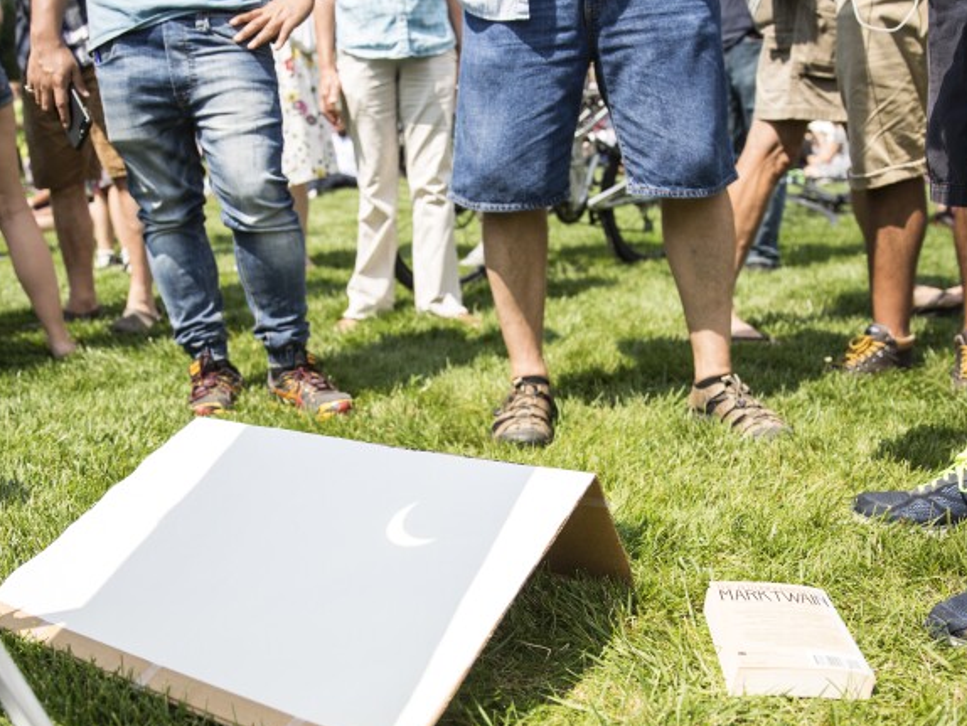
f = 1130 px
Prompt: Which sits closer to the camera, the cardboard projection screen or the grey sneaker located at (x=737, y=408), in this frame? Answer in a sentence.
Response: Between the cardboard projection screen and the grey sneaker located at (x=737, y=408), the one more in the foreground is the cardboard projection screen.

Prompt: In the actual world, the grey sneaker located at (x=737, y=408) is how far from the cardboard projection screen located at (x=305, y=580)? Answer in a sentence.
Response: The 3D distance between the grey sneaker located at (x=737, y=408) and the cardboard projection screen located at (x=305, y=580) comes to 0.97 m.

